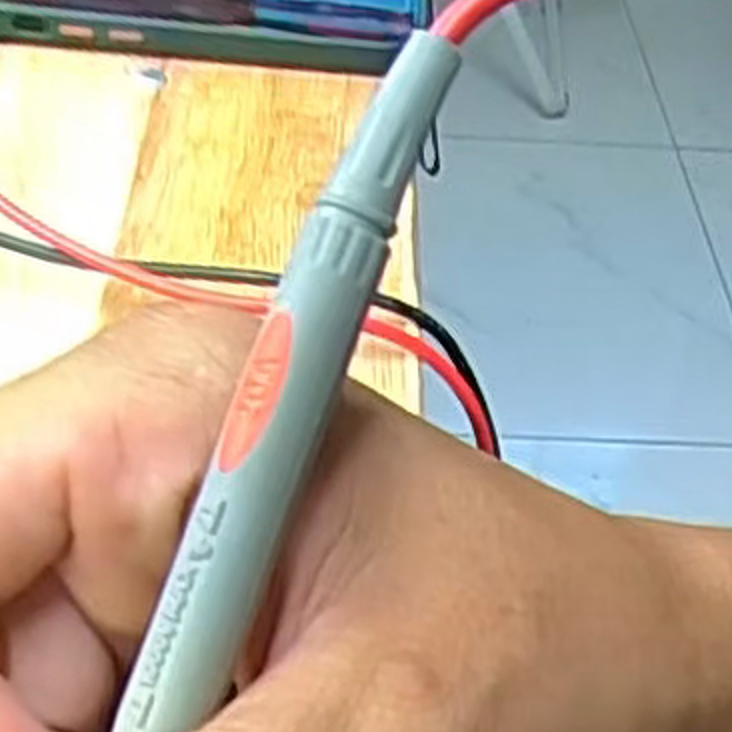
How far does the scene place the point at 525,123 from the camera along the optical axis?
1.96 m

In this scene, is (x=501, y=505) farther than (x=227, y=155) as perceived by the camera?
No

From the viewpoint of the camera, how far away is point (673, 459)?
1.37 meters

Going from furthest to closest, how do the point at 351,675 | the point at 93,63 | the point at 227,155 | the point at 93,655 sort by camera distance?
the point at 93,63
the point at 227,155
the point at 93,655
the point at 351,675

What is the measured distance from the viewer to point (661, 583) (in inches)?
6.91

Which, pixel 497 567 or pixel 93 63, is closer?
pixel 497 567

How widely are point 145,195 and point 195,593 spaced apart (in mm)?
219

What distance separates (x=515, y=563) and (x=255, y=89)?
26.7 centimetres

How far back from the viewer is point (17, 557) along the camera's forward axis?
0.14m

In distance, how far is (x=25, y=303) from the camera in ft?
1.02

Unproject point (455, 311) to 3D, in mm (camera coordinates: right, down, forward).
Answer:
(110, -67, 1637)

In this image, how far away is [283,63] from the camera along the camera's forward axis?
402mm

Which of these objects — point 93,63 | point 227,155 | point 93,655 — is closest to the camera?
point 93,655

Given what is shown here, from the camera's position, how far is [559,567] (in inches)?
6.28

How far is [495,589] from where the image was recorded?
0.15 meters

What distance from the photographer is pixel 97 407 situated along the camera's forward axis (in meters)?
0.14

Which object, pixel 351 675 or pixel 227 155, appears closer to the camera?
pixel 351 675

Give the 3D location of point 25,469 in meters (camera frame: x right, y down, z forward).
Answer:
(-0.036, 0.011, 0.140)

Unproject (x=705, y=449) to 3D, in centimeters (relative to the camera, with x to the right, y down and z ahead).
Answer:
(35.2, 8.6, 137.2)

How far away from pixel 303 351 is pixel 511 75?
1.88 metres

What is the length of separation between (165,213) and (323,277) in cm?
20.3

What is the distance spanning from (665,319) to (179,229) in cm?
138.2
